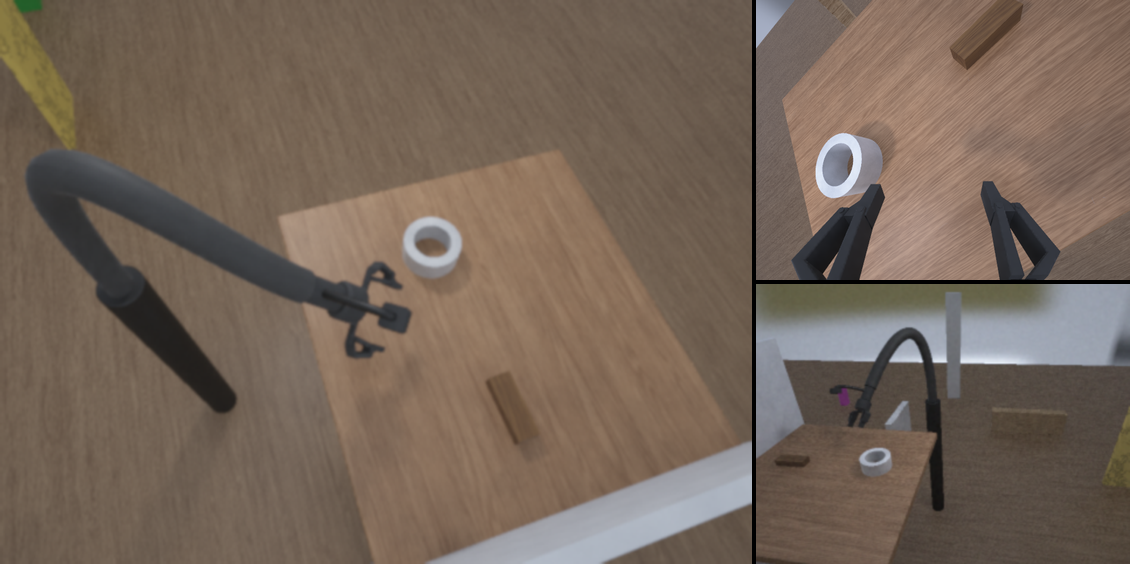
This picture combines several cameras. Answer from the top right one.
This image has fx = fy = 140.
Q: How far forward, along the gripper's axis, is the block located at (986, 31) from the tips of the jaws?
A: 184 millimetres
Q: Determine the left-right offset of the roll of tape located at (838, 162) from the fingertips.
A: Left 200 millimetres
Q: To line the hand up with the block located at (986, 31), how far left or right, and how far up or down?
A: Right 85 millimetres / up 153 millimetres
